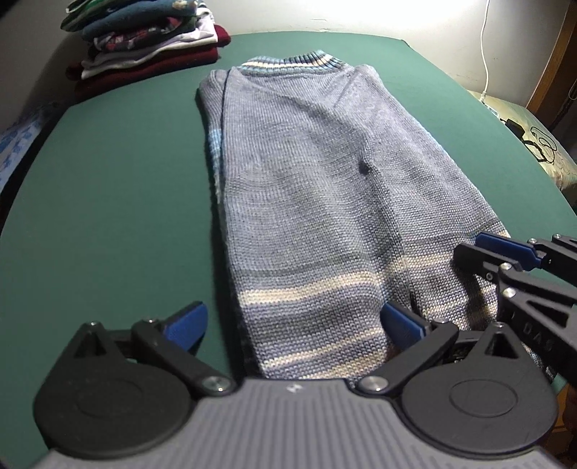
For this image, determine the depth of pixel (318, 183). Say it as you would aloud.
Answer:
one hundred ninety-two millimetres
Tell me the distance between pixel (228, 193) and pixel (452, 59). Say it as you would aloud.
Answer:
nine hundred fifty-three millimetres
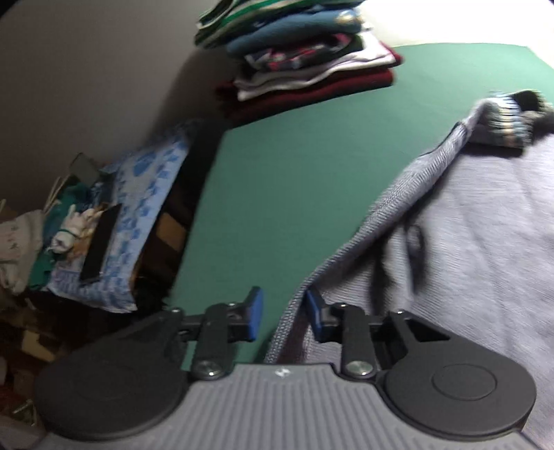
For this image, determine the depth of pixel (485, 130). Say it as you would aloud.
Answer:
one hundred ninety millimetres
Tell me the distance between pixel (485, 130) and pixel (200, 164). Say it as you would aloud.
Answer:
six hundred twenty-six millimetres
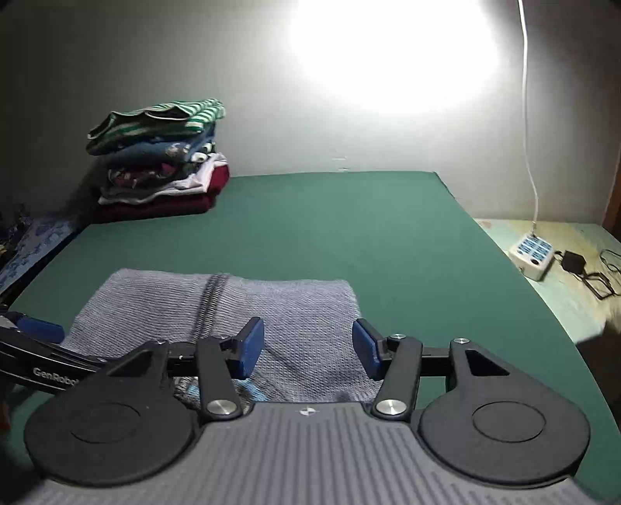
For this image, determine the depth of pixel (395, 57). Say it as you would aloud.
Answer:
five hundred thirty-five millimetres
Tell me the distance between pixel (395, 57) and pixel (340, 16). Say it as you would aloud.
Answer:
one hundred fifty-nine millimetres
